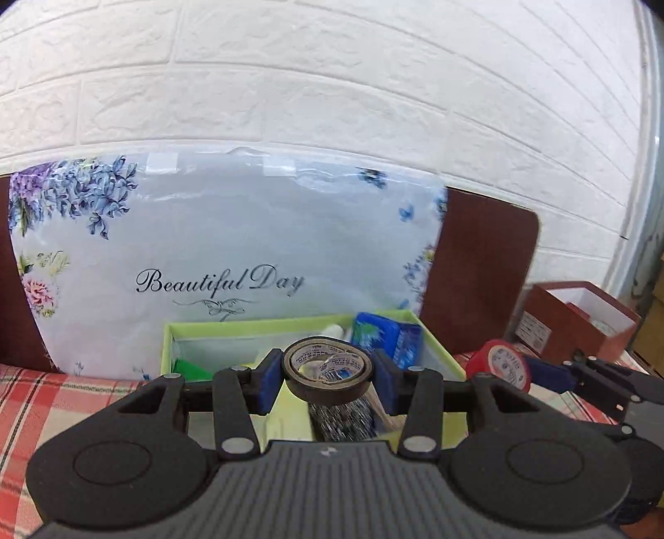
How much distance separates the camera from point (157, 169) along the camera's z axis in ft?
0.75

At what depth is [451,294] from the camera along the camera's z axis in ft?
1.27

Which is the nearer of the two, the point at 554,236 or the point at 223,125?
the point at 223,125

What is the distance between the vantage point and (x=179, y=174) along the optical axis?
236 millimetres

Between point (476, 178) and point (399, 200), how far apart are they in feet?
0.43

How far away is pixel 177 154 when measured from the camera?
23.4 centimetres

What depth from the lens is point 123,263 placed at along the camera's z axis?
25.0 centimetres

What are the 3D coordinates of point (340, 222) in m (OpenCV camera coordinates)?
(0.012, -0.057, 0.299)

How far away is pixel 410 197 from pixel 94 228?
0.32 metres

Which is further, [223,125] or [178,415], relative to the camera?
[223,125]

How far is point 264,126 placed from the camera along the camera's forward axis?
26.0cm

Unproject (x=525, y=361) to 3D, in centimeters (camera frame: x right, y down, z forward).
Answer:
(13.6, 5.6, 17.5)

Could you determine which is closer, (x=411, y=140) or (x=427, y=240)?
(x=411, y=140)

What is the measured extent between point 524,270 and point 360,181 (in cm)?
32.1

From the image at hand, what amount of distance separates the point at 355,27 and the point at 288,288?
28.4cm

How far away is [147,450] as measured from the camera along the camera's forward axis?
5.2cm

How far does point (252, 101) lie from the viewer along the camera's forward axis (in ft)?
0.80

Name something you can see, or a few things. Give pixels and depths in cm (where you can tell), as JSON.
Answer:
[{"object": "cloth", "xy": [50, 398]}, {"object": "cushion", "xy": [233, 249], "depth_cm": 28.0}, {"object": "box", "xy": [436, 353], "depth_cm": 31.4}, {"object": "wall", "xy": [332, 83], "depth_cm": 25.6}]
